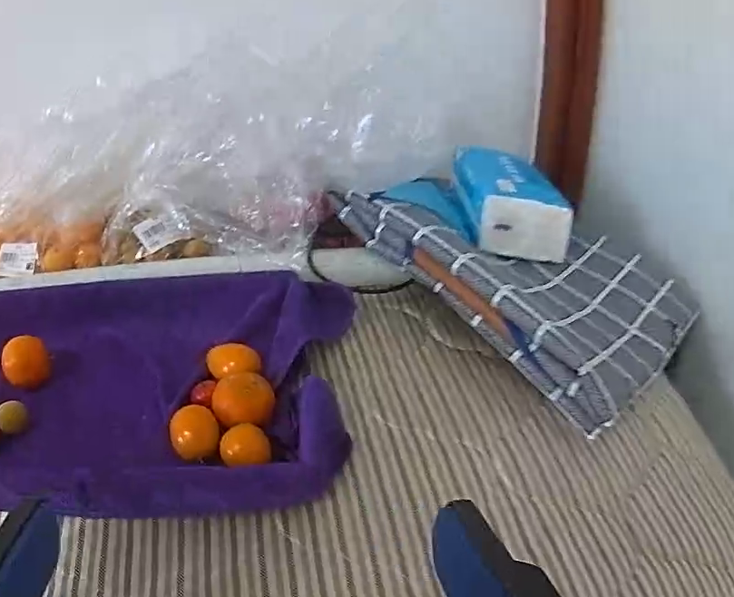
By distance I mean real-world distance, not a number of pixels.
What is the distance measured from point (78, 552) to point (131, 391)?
13.3 centimetres

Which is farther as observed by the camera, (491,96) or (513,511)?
(491,96)

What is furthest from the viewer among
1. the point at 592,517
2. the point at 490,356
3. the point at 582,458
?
the point at 490,356

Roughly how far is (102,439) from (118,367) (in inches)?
2.87

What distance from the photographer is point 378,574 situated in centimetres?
28.6

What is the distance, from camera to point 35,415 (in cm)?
35.1

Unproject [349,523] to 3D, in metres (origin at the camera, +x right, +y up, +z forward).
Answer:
(-0.007, -0.133, 0.313)

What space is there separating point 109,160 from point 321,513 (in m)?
0.419

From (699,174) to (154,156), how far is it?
21.49 inches

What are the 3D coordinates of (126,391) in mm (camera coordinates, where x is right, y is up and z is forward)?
(-175, -67, 378)

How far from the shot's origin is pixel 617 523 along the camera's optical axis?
0.322 m

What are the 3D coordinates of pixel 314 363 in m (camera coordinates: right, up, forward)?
(-0.041, -0.050, 0.430)

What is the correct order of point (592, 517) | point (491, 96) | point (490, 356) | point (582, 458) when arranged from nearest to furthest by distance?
1. point (592, 517)
2. point (582, 458)
3. point (490, 356)
4. point (491, 96)

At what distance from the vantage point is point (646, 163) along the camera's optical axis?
55.8 cm

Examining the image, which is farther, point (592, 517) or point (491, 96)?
point (491, 96)

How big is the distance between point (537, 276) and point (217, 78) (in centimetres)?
36.7

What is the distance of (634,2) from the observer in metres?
0.504

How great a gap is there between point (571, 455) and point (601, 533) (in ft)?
0.216

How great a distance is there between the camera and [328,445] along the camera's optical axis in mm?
328

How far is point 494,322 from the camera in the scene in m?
0.420

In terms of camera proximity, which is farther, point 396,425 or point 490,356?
point 490,356

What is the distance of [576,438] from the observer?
381 millimetres

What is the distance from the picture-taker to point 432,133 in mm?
655
